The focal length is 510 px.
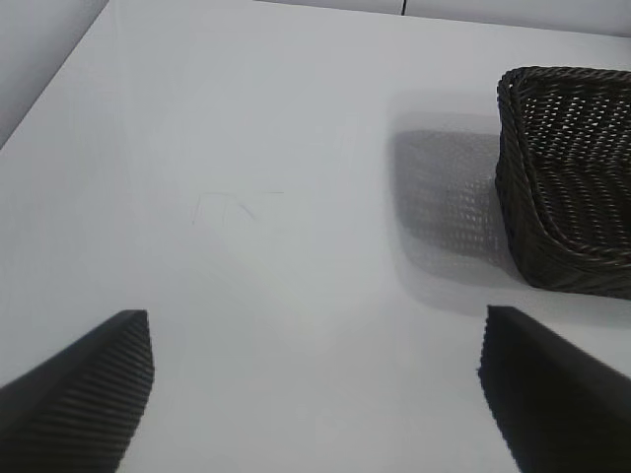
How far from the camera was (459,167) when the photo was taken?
0.50 metres

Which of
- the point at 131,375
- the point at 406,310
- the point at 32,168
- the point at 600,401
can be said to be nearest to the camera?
the point at 600,401

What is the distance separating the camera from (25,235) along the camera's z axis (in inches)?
16.20

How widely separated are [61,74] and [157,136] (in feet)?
0.48

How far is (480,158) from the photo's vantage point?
51.2 centimetres

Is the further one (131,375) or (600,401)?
(131,375)

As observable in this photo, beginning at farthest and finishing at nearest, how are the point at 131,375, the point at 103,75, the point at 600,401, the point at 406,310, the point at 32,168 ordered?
the point at 103,75 → the point at 32,168 → the point at 406,310 → the point at 131,375 → the point at 600,401

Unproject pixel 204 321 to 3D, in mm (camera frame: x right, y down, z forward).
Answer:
(-86, 72, 377)

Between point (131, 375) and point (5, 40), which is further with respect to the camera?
point (5, 40)

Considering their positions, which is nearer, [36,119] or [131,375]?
[131,375]

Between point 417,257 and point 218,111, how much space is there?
0.26m

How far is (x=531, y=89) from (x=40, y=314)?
428mm

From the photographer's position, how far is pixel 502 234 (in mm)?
451

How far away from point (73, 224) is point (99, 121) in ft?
0.42

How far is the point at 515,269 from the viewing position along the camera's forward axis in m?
0.43

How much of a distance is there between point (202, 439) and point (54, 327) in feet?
0.45

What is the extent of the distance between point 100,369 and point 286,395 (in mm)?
270

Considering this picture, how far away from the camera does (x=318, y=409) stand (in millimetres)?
344

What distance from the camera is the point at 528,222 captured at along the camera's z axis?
1.173ft

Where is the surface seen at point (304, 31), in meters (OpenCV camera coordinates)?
(-0.021, -0.238, 0.629)

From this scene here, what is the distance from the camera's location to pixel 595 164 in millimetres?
494

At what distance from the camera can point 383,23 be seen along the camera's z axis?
0.65m

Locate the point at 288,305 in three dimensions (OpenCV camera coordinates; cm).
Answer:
(-2.5, 6.3, 39.1)
